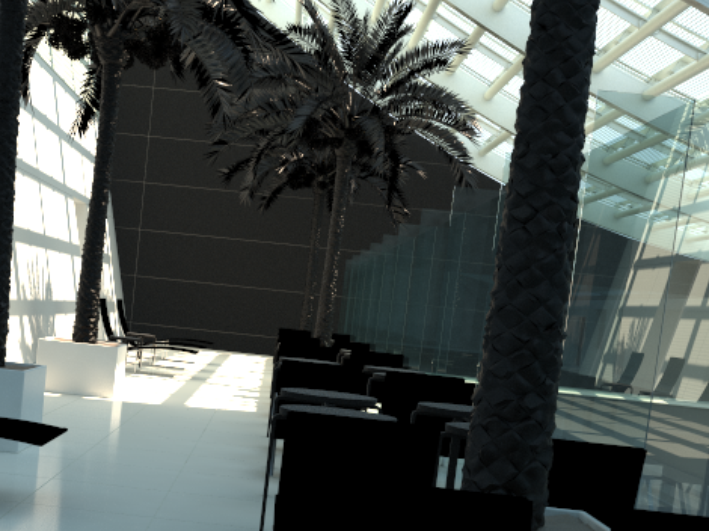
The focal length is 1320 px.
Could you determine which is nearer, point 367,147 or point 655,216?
point 655,216

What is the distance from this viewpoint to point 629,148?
7.37 m

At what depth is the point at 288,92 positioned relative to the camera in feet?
78.1

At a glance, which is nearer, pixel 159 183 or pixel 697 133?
pixel 697 133

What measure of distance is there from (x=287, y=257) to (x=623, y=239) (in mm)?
28131

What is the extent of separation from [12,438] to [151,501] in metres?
1.42

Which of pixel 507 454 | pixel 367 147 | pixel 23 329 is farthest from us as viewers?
pixel 367 147

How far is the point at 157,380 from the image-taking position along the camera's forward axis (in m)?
20.3

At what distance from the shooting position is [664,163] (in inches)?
290

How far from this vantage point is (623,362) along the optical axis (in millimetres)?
7336

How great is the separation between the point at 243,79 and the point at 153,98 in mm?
19894

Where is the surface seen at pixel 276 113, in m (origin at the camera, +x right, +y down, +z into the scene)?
(-1.29, -2.42, 21.89)

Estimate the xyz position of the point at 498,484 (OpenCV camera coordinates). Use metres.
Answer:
(0.53, 0.81, 4.87)

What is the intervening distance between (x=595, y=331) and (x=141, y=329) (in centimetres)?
2860

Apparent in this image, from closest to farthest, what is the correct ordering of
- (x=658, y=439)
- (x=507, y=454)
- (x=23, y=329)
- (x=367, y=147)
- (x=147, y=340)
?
1. (x=507, y=454)
2. (x=658, y=439)
3. (x=23, y=329)
4. (x=367, y=147)
5. (x=147, y=340)

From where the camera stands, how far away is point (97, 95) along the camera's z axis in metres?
18.1

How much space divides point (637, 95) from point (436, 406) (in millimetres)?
2753

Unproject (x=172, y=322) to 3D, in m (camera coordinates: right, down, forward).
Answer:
(-4.85, 1.49, 35.07)

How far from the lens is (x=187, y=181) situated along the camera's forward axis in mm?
35217

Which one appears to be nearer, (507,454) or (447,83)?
(507,454)

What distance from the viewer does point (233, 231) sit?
35.2 meters

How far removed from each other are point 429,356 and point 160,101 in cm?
2103

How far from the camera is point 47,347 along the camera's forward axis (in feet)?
52.4
